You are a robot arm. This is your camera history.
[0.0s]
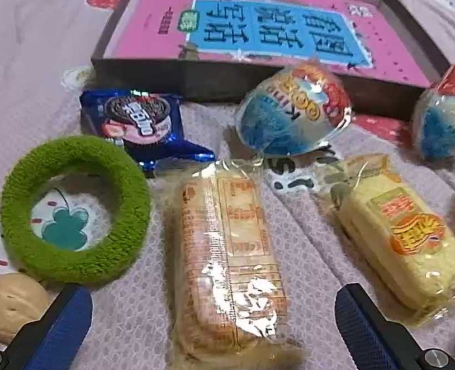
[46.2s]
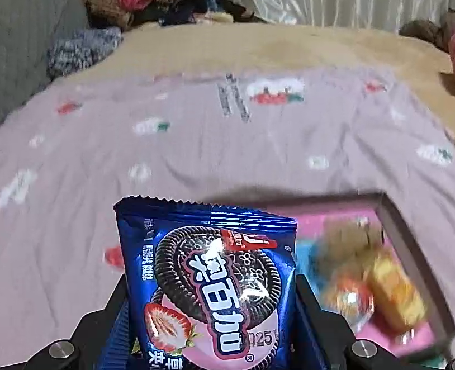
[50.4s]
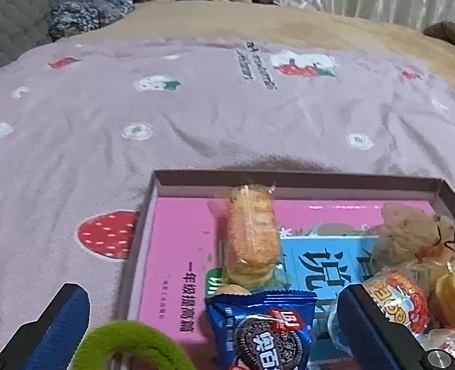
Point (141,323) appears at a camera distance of 18.1 cm.
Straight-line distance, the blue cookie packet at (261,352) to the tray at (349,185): 20.0 cm.
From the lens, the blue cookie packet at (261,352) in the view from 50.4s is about 17.6 cm away.
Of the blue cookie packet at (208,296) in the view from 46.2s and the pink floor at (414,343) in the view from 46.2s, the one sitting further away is the pink floor.
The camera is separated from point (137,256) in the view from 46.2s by 10.4 cm.
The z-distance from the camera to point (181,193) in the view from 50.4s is 31.6 cm.
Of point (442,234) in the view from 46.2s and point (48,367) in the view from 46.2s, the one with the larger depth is point (442,234) in the view from 46.2s.
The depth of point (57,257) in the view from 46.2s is 38.3 cm.
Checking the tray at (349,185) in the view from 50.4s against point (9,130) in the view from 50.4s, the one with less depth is the tray at (349,185) in the view from 50.4s.
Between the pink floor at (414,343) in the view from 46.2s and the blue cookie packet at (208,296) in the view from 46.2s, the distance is 29.6 cm.
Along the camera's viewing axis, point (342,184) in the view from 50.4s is 32.1 cm out.
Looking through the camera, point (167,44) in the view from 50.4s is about 69.0 cm away.
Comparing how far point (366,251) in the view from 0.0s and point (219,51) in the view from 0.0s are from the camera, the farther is point (219,51) in the view from 0.0s.
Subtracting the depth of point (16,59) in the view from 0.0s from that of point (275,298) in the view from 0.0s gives -11.7 cm.
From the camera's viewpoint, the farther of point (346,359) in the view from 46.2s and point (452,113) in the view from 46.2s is point (452,113) in the view from 46.2s.
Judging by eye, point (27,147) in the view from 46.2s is 57.4 cm from the camera.
